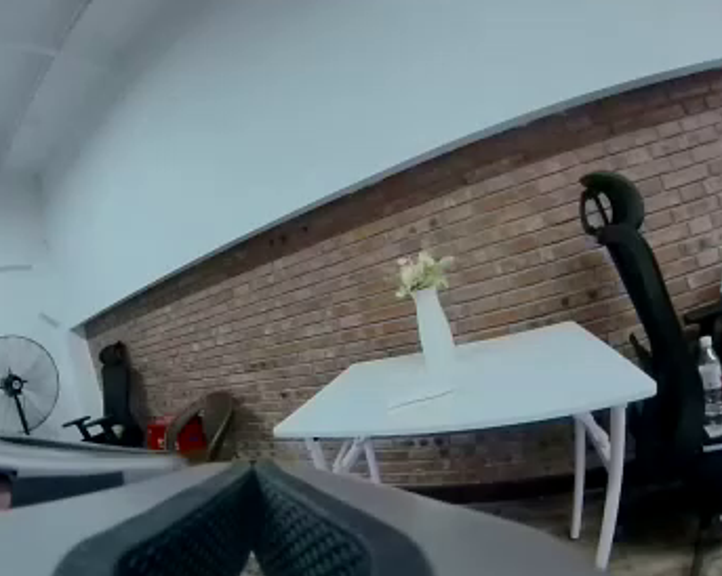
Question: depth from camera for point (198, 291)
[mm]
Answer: Around 1723 millimetres.

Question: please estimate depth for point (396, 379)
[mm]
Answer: Around 959 millimetres.

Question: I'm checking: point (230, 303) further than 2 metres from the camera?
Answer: No.

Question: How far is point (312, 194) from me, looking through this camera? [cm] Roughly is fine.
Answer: Around 131 centimetres.

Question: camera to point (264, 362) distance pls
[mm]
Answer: Around 1610 millimetres.

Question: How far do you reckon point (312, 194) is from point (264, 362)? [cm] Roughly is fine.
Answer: Around 91 centimetres.

